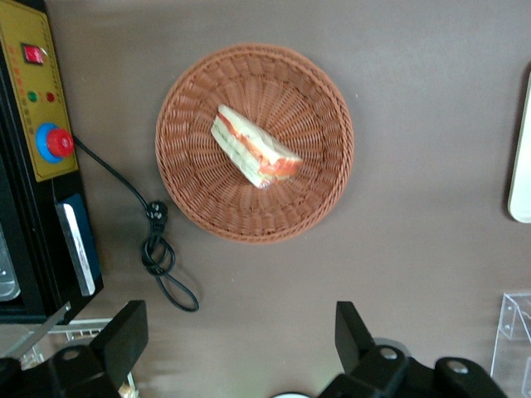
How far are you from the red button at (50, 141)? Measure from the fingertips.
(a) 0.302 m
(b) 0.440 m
b
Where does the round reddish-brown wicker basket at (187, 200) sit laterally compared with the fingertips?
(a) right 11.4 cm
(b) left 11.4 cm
b
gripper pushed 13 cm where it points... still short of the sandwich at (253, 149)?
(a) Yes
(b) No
a
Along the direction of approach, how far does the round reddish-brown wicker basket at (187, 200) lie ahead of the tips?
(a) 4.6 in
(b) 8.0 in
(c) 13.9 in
c
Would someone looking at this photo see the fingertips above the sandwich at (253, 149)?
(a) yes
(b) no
b
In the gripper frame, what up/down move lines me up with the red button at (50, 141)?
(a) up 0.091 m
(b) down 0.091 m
a
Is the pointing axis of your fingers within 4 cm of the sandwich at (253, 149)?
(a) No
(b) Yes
a
